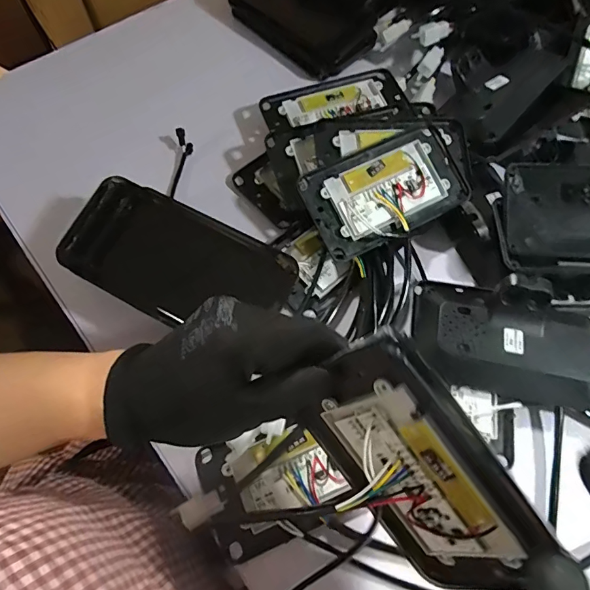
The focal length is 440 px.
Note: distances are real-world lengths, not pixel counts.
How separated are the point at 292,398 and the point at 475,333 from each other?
0.211m

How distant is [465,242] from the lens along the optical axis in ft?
1.424

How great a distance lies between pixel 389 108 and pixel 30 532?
46.5 centimetres

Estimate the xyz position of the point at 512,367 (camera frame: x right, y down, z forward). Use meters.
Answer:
(0.180, 0.060, 0.360)

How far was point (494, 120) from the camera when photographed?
0.457 metres

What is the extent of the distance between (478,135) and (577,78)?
6.33 inches

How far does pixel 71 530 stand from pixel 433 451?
0.206 metres

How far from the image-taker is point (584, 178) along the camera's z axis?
417mm

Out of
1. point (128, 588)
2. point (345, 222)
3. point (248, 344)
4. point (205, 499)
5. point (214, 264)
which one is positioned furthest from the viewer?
point (345, 222)

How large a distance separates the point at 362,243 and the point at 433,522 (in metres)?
0.238

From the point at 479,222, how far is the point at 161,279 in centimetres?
28.6

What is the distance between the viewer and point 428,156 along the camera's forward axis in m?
0.424

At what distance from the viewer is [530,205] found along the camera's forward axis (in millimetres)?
419

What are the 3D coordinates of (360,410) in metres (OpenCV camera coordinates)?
(0.035, 0.061, 0.232)

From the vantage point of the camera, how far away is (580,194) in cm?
41.8

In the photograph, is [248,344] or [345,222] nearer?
[248,344]

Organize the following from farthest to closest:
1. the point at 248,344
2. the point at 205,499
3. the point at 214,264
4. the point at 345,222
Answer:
the point at 345,222
the point at 214,264
the point at 205,499
the point at 248,344

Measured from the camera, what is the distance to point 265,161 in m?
0.467

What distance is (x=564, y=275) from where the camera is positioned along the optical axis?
1.300 ft

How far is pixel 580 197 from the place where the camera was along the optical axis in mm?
418

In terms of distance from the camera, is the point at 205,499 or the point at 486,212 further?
the point at 486,212

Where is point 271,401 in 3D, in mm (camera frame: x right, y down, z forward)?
(-12, 56, 228)

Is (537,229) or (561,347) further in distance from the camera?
(537,229)
